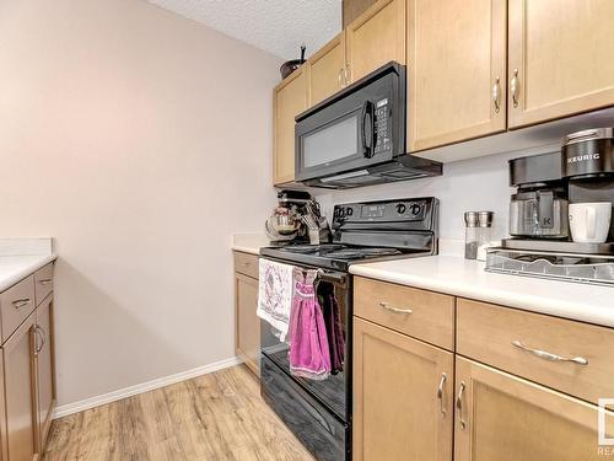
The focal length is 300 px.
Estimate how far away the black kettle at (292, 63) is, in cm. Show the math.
Edge pixels: (280, 75), (306, 50)
Actual size ≈ 26.2 cm
Size in pixels = √((306 − 280)² + (75 − 50)²) = 36 px
Distance from the camera = focal length × actual size / size in pixels = 300 × 26.2 / 36 = 218.3 cm
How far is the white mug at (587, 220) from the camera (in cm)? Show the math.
Edge pixels: (568, 221), (611, 221)
Actual size ≈ 12.8 cm
Size in pixels = 611 − 568 = 43 px
Distance from the camera = focal length × actual size / size in pixels = 300 × 12.8 / 43 = 89.3 cm
